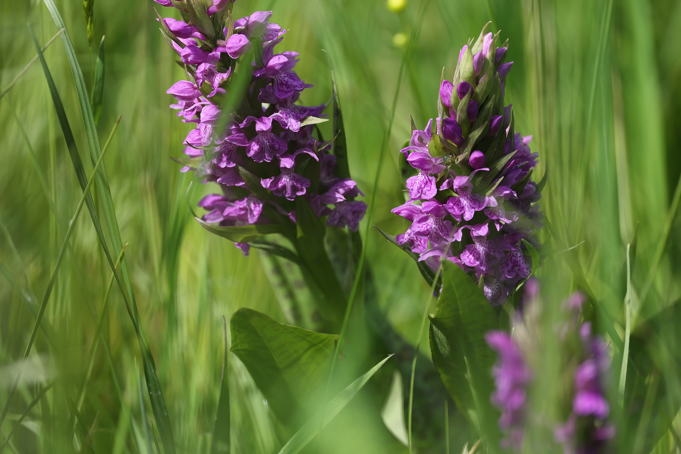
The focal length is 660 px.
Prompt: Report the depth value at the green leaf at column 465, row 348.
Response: Maybe 176 millimeters.

